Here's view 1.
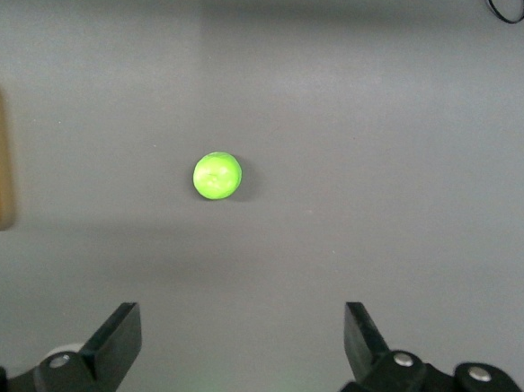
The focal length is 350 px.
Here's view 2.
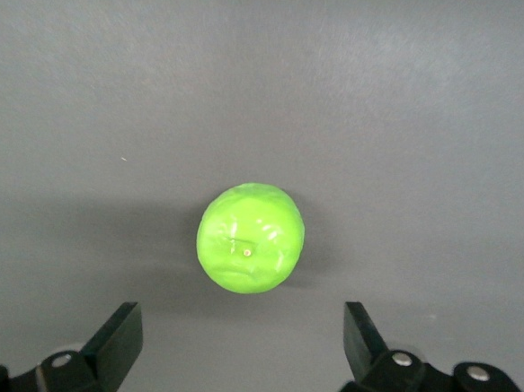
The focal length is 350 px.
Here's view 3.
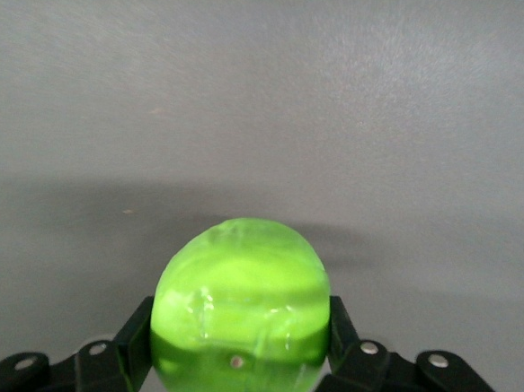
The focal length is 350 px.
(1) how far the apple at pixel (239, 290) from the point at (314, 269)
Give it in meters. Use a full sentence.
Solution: Measured point to point, the apple at pixel (239, 290) and the point at (314, 269) are 0.033 metres apart.
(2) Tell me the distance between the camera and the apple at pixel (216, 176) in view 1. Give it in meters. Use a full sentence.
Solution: The apple at pixel (216, 176) in view 1 lies at roughly 0.529 metres from the camera.
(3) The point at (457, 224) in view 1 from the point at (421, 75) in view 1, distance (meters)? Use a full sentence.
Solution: Going straight from the point at (457, 224) in view 1 to the point at (421, 75) in view 1 covers 0.270 metres.
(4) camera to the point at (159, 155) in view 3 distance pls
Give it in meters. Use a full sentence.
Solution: The point at (159, 155) in view 3 appears at a camera distance of 0.210 metres.
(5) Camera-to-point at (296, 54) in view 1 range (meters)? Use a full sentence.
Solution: By my estimate, the point at (296, 54) in view 1 is 0.564 metres from the camera.
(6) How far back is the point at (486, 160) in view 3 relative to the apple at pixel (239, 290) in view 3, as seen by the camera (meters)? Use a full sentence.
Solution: The camera's distance to the point at (486, 160) in view 3 is greater than its distance to the apple at pixel (239, 290) in view 3 by 0.085 metres.
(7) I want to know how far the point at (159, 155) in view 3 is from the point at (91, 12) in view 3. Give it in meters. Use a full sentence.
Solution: The distance from the point at (159, 155) in view 3 to the point at (91, 12) in view 3 is 0.090 metres.
